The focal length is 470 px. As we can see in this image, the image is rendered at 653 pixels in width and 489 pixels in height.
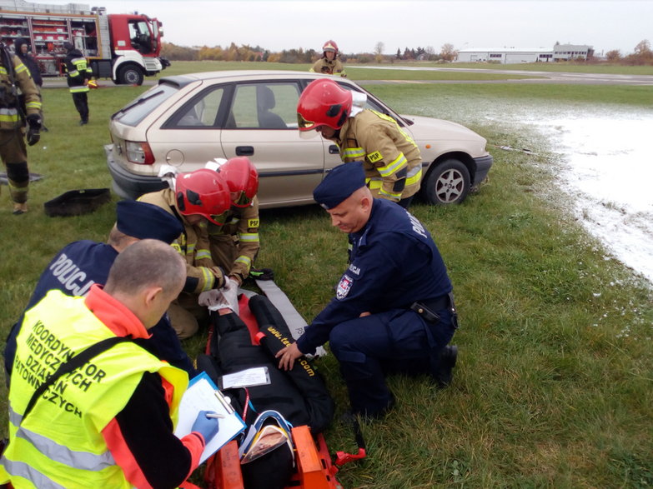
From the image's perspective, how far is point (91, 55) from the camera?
66.3ft

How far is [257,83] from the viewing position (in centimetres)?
488

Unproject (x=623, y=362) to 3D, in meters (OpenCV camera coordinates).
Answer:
(1.87, 0.75, 2.96)

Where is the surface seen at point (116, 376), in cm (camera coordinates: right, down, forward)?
(-55, 34, 122)

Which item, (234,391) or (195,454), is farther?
(234,391)

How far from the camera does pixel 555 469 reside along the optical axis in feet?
7.52

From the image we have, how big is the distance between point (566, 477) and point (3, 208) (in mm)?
6236

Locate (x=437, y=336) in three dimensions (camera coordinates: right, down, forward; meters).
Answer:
(0.60, 0.50, 2.54)

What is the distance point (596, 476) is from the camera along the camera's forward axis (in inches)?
88.6

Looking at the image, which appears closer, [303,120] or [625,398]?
[625,398]

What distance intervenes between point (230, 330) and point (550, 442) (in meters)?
1.95

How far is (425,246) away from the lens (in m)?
2.44

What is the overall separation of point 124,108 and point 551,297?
468 cm

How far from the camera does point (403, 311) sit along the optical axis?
2.53 metres

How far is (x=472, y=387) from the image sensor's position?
278 centimetres

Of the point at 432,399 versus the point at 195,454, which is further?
the point at 432,399

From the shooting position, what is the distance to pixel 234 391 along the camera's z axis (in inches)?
100

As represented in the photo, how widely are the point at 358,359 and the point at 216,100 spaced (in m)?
3.33

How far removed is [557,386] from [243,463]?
1922 millimetres

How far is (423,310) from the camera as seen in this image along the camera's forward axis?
2.49 metres

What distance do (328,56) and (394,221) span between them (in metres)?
7.50

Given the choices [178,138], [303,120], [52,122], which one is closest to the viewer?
[303,120]

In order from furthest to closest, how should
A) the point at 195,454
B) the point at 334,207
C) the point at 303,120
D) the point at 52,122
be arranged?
the point at 52,122, the point at 303,120, the point at 334,207, the point at 195,454
